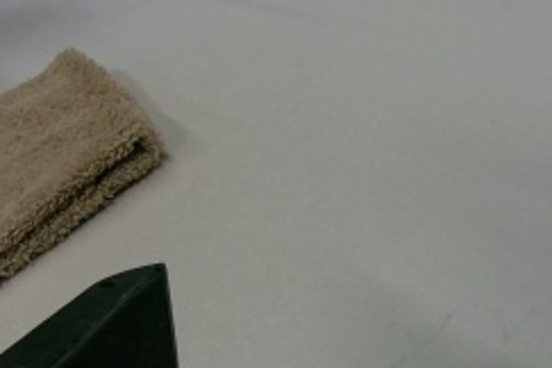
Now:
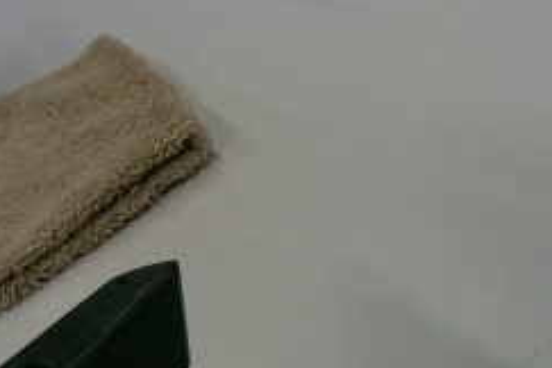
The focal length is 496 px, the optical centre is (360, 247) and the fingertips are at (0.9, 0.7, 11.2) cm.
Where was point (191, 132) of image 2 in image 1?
[140, 135]
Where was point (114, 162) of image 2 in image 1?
[67, 165]
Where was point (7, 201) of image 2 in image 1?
out of view
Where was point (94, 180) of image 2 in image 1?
[48, 182]
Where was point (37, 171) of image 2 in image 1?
out of view
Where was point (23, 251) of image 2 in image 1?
out of view
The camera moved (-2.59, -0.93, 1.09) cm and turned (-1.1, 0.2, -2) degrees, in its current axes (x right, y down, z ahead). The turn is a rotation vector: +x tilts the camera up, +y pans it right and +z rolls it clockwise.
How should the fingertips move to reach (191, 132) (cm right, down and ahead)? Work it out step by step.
Same point in image 1: (140, 135)
Lens distortion: small
Corrected for the turn = (140, 135) rotated by (1.1, -0.2, 2) degrees = (141, 117)
Shift in x = 141 - 191 = -50 px
Pixels from centre = 141 - 360 = -219 px
Depth = (focal length * move right - pixels from centre * move ahead) / shift = (496 * (-2.59) - (-219) * 1.09) / (-50) = (-1284.64 - (-238.71)) / (-50) = -1045.93 / (-50) = 20.9 cm
Right of the camera = (x - centre x) * depth / focal length = (191 - 360) * 20.9 / 496 = -7.1 cm
Down from the camera = (y - centre y) * depth / focal length = (132 - 247) * 20.9 / 496 = -4.8 cm
Offset = (right, down, depth) - fingertips = (-7.1, -4.8, 20.9) - (0.9, 0.7, 11.2) = (-8.0, -5.5, 9.7) cm
If I closed now, would that point be between the fingertips? no
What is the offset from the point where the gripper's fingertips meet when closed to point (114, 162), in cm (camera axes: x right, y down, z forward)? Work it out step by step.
Same point in image 1: (67, 165)
Lens distortion: small
Corrected for the turn = (67, 165) rotated by (1.1, -0.2, 2) degrees = (67, 145)
Shift in x = 67 - 114 = -47 px
Pixels from centre = 67 - 360 = -293 px
Depth = (focal length * move right - pixels from centre * move ahead) / shift = (496 * (-2.59) - (-293) * 1.09) / (-47) = (-1284.64 - (-319.37)) / (-47) = -965.27 / (-47) = 20.5 cm
Right of the camera = (x - centre x) * depth / focal length = (114 - 360) * 20.5 / 496 = -10.2 cm
Down from the camera = (y - centre y) * depth / focal length = (162 - 247) * 20.5 / 496 = -3.5 cm
Offset = (right, down, depth) - fingertips = (-10.2, -3.5, 20.5) - (0.9, 0.7, 11.2) = (-11.1, -4.2, 9.3) cm
If I closed now, would that point be between the fingertips? no
